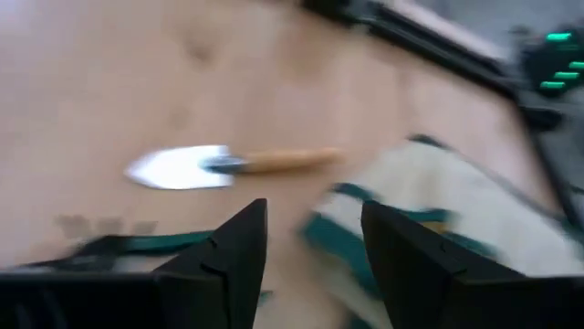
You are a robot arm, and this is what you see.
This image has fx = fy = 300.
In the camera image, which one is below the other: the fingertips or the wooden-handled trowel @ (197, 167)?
the fingertips
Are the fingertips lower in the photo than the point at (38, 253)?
no
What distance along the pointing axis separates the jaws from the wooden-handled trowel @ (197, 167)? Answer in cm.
12.3
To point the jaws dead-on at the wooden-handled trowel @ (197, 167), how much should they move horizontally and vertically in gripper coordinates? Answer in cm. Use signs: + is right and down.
-8.5, 2.9
